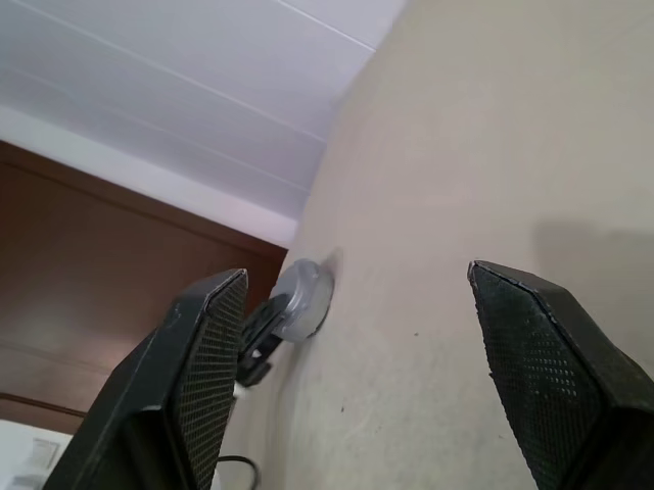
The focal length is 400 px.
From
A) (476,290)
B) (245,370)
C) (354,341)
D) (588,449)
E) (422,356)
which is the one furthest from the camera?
(245,370)

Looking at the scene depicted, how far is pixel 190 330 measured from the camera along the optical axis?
0.225 ft

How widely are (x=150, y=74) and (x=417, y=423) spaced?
987mm

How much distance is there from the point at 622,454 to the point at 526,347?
21 millimetres

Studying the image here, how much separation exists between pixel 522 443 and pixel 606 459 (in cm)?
1.9

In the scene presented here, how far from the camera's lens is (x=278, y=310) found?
417 mm

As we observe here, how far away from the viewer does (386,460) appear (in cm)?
21.0

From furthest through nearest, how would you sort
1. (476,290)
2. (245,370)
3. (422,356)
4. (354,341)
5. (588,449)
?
(245,370)
(354,341)
(422,356)
(476,290)
(588,449)

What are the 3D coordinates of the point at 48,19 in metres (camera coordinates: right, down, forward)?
(-0.617, -0.509, 0.901)

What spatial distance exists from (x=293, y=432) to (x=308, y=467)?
0.215 ft

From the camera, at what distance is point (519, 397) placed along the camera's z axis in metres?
0.079

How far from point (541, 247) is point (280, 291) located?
317mm

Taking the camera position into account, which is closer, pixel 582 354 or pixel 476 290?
pixel 582 354

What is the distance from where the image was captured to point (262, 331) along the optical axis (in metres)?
0.416

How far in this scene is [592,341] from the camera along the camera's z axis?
0.213ft

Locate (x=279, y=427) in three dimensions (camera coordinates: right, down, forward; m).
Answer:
(-0.044, 0.188, 0.416)

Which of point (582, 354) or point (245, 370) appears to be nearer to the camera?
point (582, 354)

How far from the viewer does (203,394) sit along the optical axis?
70 mm

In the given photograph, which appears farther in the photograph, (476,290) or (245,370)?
(245,370)

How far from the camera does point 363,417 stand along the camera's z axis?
25.6 cm

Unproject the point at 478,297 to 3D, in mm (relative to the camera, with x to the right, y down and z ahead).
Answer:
(39, 13, 99)

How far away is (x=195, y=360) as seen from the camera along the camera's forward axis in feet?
0.219

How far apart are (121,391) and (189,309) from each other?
0.018 meters
